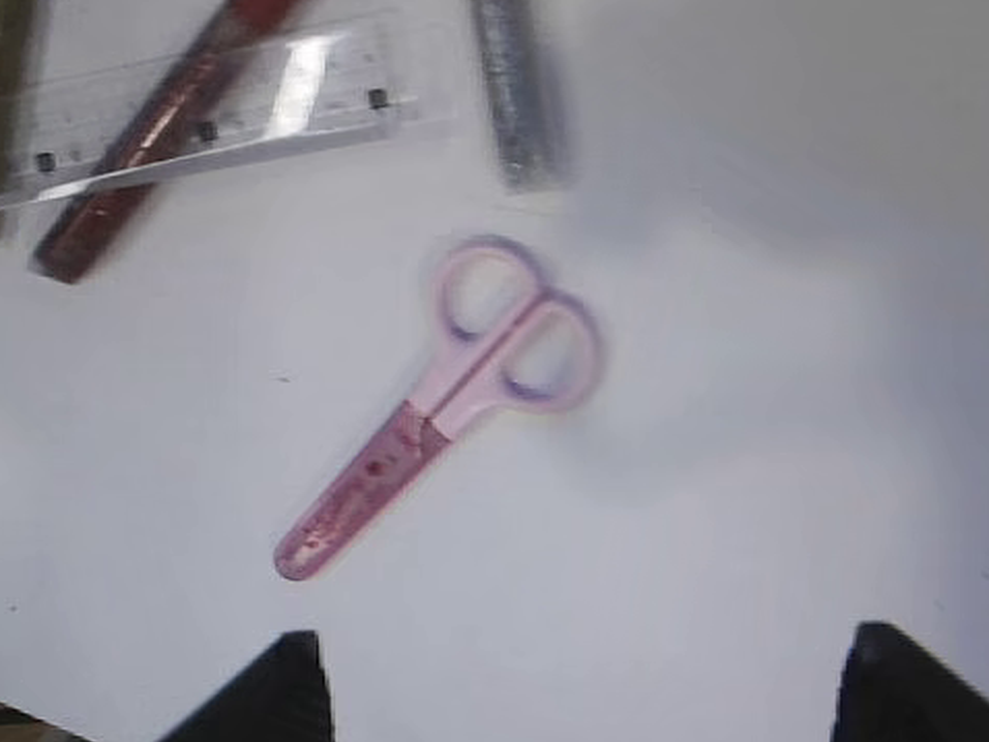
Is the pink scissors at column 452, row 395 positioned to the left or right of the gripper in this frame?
Left.
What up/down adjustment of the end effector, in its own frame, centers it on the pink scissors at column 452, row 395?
Down: 0.036 metres.
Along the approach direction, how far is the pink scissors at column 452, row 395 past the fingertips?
0.174 metres.
